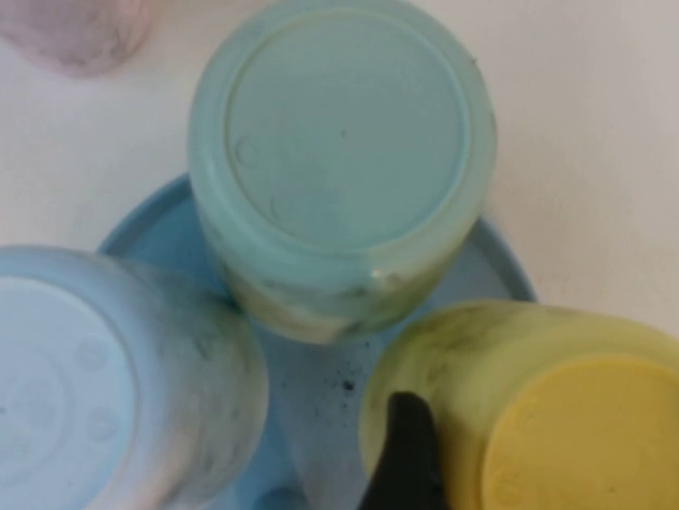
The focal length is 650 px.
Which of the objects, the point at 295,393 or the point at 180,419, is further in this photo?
the point at 295,393

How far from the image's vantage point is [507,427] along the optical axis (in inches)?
4.05

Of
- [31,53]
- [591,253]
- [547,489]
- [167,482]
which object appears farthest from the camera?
[591,253]

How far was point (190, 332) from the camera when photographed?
0.443 feet

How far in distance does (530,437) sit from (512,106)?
22.0 centimetres

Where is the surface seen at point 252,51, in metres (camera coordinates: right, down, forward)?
(-0.016, -0.038, 0.123)

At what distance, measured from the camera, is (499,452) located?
0.336 feet

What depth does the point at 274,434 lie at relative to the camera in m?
0.26

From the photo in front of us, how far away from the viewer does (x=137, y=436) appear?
116 millimetres

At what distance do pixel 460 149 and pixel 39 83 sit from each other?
0.22 m

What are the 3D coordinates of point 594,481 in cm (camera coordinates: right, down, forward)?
(4.0, 3.6, 10.3)

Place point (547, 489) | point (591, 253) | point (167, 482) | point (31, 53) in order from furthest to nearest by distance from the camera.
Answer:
point (591, 253) > point (31, 53) > point (167, 482) > point (547, 489)

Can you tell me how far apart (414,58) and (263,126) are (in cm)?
3.2

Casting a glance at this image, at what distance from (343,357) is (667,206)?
16.0cm

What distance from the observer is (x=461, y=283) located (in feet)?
0.91

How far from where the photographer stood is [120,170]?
27.5 centimetres

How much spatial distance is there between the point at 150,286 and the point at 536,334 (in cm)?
7.5

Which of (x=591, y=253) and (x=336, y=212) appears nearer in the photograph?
(x=336, y=212)

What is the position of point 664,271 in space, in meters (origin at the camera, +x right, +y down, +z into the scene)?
(0.143, 0.007, 0.289)

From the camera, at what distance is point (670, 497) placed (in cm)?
10.4

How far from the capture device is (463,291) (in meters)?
0.28
